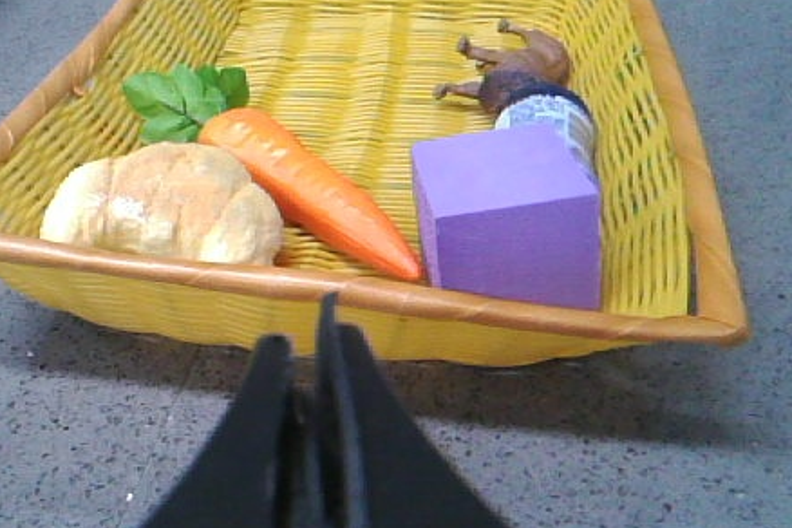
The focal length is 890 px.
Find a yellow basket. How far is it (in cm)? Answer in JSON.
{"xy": [342, 6], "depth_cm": 63.3}
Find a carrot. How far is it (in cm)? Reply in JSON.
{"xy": [188, 105], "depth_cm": 45.4}
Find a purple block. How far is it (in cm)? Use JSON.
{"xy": [507, 203], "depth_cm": 32.6}
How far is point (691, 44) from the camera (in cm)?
62.4
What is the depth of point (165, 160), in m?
0.376
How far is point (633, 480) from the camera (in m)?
0.311
